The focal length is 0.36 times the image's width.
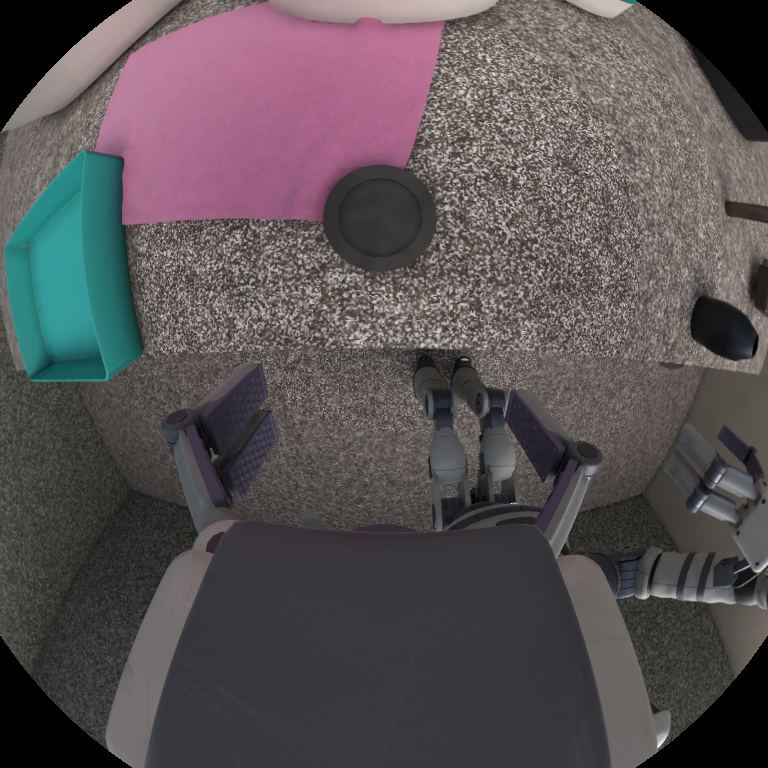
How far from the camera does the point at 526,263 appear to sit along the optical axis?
0.27 metres

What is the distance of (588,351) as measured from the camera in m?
0.32

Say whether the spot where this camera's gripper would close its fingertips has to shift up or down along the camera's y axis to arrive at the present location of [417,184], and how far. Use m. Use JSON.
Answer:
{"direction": "up", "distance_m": 0.198}

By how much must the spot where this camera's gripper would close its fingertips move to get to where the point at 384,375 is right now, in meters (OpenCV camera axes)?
(0.000, -0.048, 1.094)

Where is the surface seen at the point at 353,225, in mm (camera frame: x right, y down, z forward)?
(-29, -152, 235)

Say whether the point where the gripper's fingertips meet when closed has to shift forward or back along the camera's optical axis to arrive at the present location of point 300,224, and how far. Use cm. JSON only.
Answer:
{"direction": "forward", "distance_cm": 12.7}

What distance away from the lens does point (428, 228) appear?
23.5 cm

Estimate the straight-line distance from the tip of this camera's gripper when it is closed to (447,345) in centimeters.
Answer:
21.1

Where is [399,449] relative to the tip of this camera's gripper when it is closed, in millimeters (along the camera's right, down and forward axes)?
(79, 333, 1287)

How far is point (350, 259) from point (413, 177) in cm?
10.3

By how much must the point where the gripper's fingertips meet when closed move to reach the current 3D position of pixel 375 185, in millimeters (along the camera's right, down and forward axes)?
(-10, -198, 82)

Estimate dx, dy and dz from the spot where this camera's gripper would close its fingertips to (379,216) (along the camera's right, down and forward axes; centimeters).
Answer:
(-0.7, -17.0, 9.9)

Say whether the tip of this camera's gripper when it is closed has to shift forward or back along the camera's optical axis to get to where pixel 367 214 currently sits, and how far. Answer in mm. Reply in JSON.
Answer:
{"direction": "forward", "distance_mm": 98}

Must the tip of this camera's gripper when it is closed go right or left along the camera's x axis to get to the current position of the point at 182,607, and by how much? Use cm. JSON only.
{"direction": "left", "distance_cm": 3.3}

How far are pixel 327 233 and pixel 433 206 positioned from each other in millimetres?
105

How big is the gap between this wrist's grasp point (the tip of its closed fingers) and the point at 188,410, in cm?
8.8

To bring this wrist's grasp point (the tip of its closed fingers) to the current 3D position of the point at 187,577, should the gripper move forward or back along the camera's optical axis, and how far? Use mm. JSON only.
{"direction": "back", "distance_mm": 103}

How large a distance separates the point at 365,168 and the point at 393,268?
10.6cm

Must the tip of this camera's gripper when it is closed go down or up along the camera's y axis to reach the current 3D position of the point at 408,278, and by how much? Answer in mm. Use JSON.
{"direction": "up", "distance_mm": 125}

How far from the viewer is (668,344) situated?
11.87 inches
